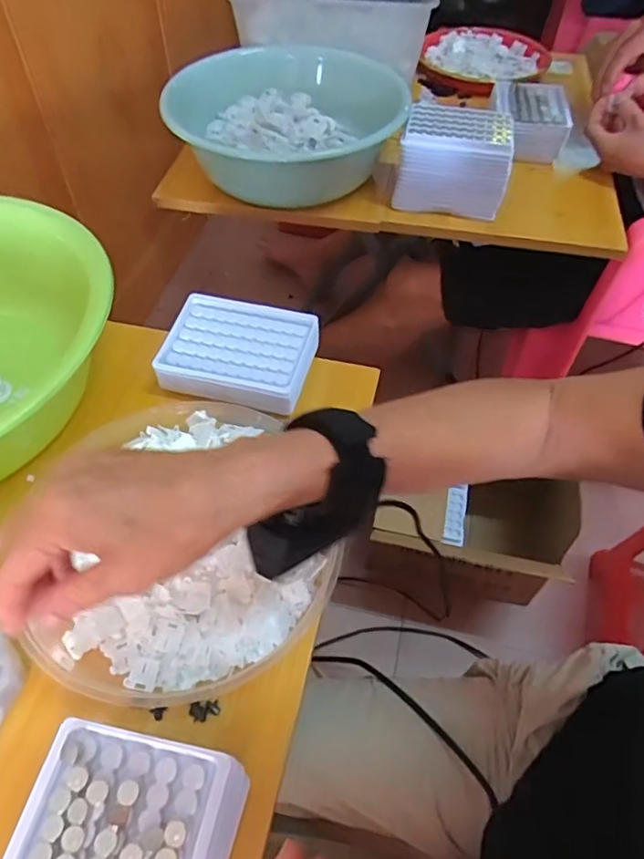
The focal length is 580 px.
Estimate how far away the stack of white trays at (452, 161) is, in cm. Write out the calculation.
Edge pixels: (400, 154), (511, 169)
True size: about 14.0 cm
Size in the image = sqrt((511 - 400)^2 + (169 - 154)^2) = 112 px
Depth = focal length * true size / size in the image = 580 * 14.0 / 112 = 72.5 cm
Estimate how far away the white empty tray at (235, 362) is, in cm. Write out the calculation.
Edge pixels: (166, 336), (310, 368)
True size: about 13.8 cm
Size in the image = sqrt((310 - 166)^2 + (368 - 336)^2) = 148 px
Depth = focal length * true size / size in the image = 580 * 13.8 / 148 = 54.1 cm
